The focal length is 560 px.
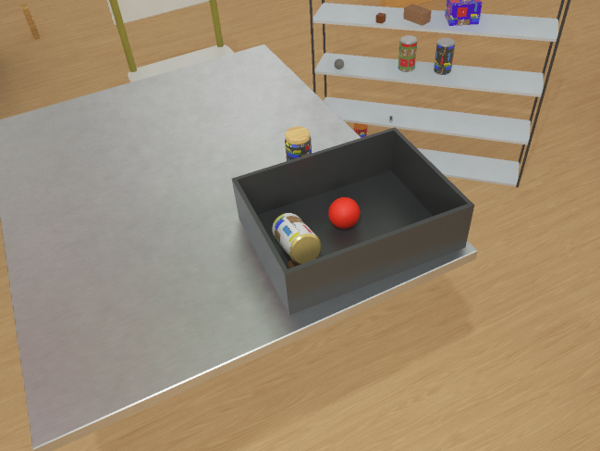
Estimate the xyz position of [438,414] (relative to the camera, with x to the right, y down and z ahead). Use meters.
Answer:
(0.401, 0.545, 1.613)

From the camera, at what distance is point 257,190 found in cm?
122.5

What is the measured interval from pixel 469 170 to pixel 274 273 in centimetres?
153.6

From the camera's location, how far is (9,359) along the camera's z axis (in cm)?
182.9

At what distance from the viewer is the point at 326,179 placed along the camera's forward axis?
1290mm

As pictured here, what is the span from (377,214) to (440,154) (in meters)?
1.323

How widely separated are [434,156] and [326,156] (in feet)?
4.368

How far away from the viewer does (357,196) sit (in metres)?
1.297

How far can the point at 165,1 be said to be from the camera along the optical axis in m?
2.136

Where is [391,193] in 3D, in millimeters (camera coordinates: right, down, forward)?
(214, -76, 1299)

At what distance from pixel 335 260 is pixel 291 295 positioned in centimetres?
10.5

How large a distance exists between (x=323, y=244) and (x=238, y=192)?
0.213 meters

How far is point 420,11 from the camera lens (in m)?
1.965

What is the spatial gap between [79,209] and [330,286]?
2.168ft

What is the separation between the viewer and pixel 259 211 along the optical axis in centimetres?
126.8

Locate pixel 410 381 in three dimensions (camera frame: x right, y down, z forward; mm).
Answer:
(337, 471, 1693)

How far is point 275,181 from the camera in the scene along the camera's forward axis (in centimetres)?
123.0

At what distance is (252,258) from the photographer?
3.869ft
